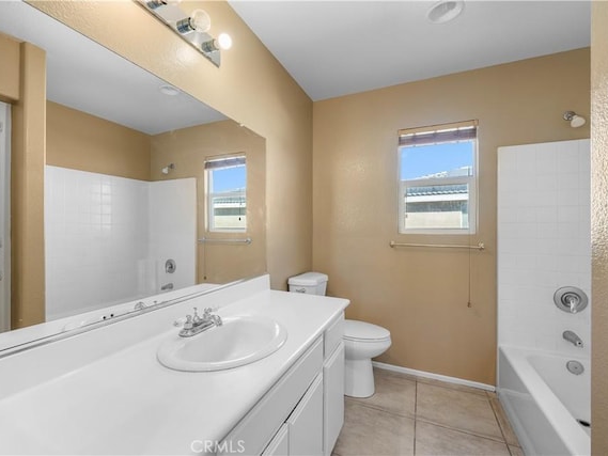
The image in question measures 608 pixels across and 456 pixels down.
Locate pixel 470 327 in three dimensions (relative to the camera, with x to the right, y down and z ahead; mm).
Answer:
(1311, 785, 2208)

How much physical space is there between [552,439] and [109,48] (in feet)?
7.89

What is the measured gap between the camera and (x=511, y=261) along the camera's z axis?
2.09 m

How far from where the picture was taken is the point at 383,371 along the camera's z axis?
2437 millimetres

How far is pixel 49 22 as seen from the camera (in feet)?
2.60

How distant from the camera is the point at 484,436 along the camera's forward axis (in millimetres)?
1685

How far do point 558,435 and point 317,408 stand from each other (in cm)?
103

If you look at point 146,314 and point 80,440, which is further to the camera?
point 146,314

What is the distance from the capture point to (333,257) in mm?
2639

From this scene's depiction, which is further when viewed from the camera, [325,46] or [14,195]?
[325,46]

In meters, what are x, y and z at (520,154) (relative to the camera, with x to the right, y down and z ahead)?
(1.59, -0.54, 2.06)

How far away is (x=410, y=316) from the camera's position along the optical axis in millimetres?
2377

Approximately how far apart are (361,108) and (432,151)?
738mm

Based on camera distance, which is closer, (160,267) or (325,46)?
(160,267)

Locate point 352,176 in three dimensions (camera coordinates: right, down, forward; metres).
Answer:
(0.44, -0.48, 2.57)

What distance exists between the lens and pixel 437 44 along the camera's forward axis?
1924 mm

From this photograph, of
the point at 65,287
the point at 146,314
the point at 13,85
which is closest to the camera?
the point at 13,85

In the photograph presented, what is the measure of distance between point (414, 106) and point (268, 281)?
1901 millimetres

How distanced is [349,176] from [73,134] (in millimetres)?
2078

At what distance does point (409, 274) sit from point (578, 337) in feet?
3.63

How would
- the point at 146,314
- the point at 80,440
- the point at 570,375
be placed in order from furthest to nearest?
the point at 570,375 → the point at 146,314 → the point at 80,440

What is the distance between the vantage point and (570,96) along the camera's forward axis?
1990 millimetres

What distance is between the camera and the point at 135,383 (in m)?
0.74
